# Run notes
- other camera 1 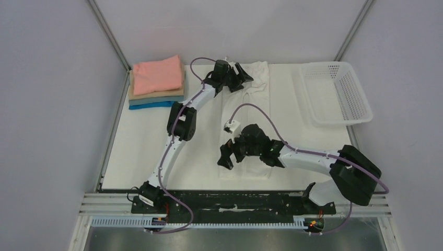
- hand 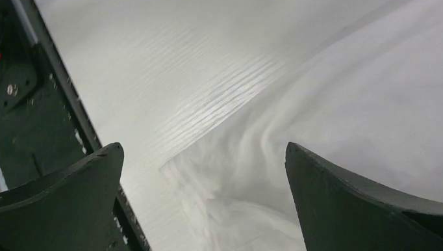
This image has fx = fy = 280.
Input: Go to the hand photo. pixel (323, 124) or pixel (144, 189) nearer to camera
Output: pixel (323, 124)
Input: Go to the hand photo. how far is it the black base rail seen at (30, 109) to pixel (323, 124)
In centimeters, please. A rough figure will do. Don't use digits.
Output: thirty centimetres
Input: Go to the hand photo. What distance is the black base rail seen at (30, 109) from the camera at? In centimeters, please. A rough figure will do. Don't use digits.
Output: thirty centimetres
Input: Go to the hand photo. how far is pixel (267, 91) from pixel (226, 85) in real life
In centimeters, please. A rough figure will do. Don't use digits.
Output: three centimetres
